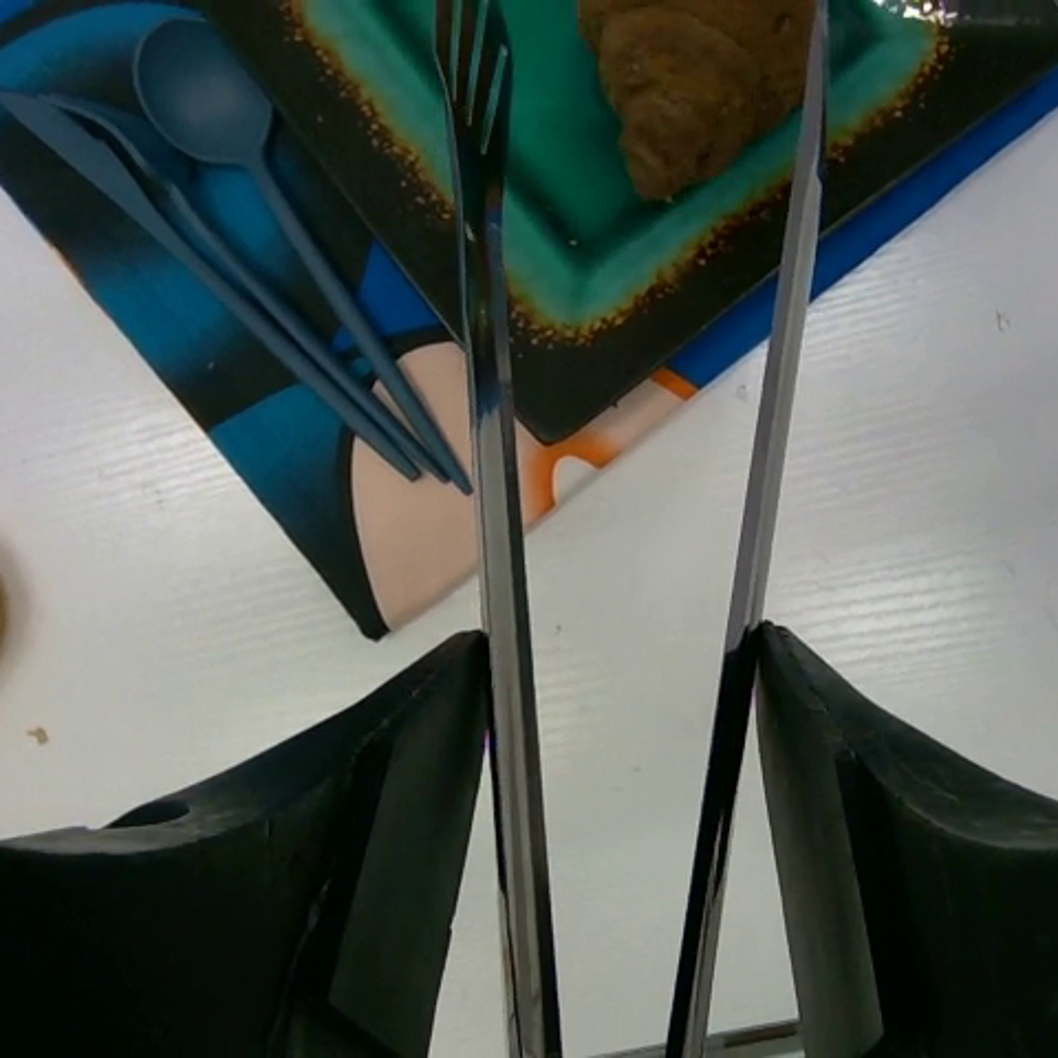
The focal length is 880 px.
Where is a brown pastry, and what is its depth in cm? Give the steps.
Position in the image: (699, 76)
Edge pixels: (609, 100), (799, 100)
Size in the image = 799 - 609 = 190 px
Actual size ≈ 5.8 cm
Depth = focal length * actual size / size in the image = 880 * 5.8 / 190 = 26.9 cm
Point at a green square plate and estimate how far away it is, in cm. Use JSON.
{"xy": [620, 276], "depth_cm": 27.8}
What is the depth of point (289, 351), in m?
0.293
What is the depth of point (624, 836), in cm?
32.1
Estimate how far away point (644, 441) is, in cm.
30.0
